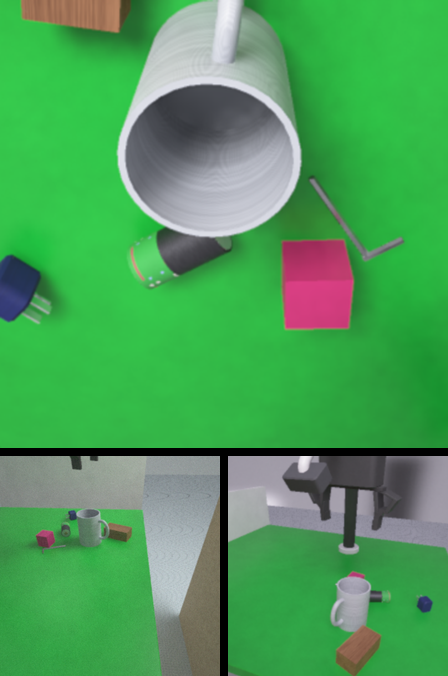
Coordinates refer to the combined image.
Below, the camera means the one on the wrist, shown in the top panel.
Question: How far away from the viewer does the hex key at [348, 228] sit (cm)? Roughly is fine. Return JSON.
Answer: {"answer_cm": 39}

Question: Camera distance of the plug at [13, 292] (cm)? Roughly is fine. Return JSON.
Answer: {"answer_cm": 39}

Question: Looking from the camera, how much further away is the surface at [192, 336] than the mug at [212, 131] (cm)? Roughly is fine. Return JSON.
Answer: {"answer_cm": 11}

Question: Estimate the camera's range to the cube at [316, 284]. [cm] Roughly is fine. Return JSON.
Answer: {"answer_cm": 37}

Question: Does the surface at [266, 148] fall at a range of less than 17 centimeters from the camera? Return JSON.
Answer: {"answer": false}

